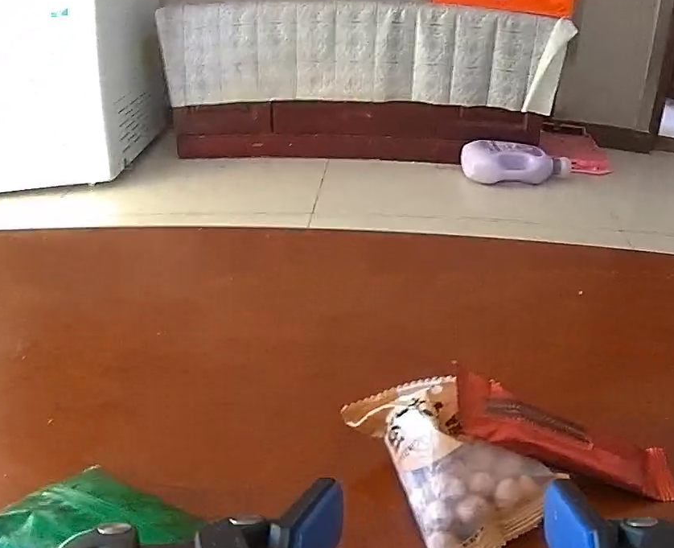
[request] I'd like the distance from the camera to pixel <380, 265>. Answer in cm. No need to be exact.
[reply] 41
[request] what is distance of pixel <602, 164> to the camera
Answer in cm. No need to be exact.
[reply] 180
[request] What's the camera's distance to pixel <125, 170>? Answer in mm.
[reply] 1864
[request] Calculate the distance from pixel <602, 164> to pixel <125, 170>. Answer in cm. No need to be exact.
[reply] 155
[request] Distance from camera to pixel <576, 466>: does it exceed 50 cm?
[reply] no
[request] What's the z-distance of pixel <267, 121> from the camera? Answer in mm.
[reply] 1828
